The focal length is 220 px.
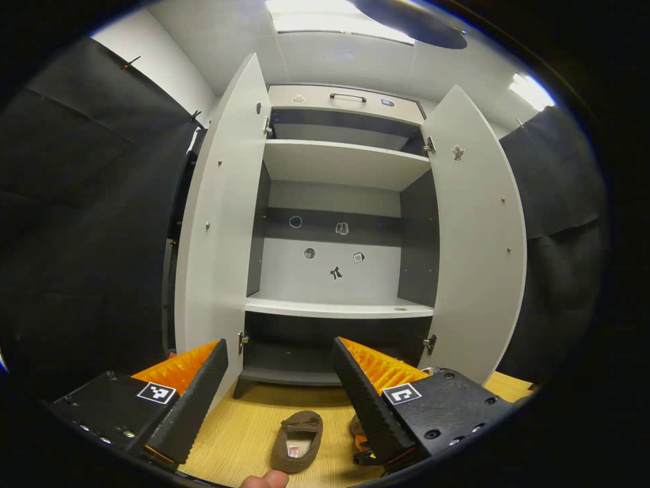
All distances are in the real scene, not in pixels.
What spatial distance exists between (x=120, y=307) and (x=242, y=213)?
2.483ft

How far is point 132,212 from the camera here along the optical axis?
61.0cm

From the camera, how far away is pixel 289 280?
749 mm

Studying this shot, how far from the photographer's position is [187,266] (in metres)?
0.19

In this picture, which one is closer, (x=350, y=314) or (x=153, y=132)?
(x=350, y=314)

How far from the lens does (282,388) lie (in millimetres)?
477

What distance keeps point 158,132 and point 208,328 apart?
1060mm

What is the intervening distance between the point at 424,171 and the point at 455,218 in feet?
0.85

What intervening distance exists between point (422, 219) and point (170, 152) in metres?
1.17

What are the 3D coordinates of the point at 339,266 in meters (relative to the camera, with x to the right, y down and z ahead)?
(0.054, 0.092, 0.775)

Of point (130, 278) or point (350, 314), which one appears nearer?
point (350, 314)

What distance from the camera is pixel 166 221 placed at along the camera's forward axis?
0.83 m

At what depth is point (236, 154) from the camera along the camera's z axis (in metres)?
0.31

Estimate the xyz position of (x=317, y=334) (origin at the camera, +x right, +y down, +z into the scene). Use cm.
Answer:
(-1.6, 33.6, 65.5)

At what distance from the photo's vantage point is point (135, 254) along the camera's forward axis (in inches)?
25.10

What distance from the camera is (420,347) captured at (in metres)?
0.46

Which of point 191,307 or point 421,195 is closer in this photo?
point 191,307

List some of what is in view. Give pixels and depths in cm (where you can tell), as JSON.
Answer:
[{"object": "free slipper", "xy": [298, 439]}, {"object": "open shoe cabinet", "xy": [340, 203], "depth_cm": 78.2}]
